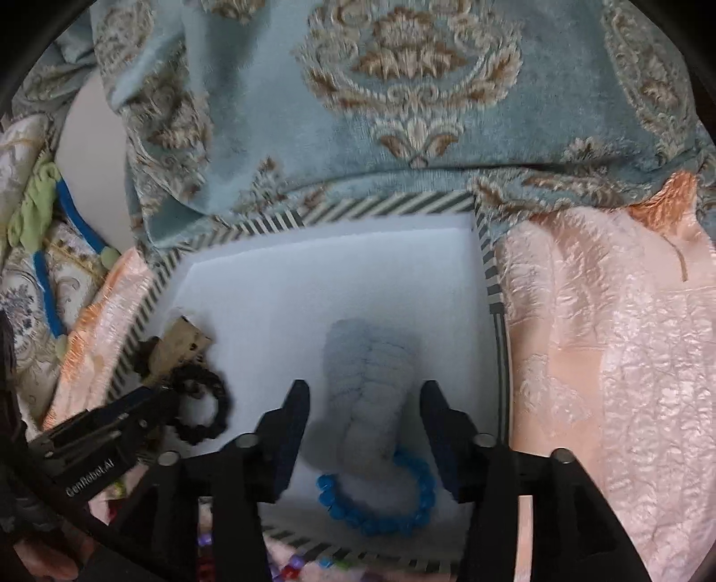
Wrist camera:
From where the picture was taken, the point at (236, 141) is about 25.2 centimetres away.
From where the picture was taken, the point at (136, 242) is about 33.4 centimetres away.
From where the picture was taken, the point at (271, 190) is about 27.4 centimetres away.
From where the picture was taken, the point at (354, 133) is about 21.8 centimetres away.
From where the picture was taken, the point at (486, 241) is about 15.2 centimetres away.
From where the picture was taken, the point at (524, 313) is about 13.6 centimetres away.
